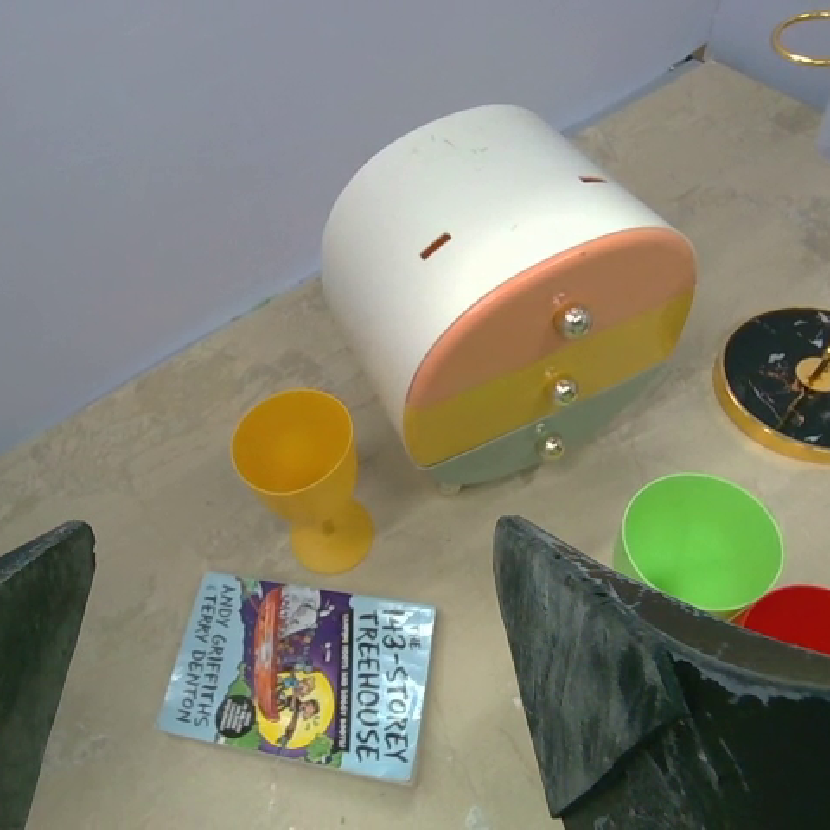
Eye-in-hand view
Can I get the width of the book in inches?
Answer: 5.0
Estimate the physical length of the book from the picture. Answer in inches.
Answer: 7.7
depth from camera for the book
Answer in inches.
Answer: 20.4
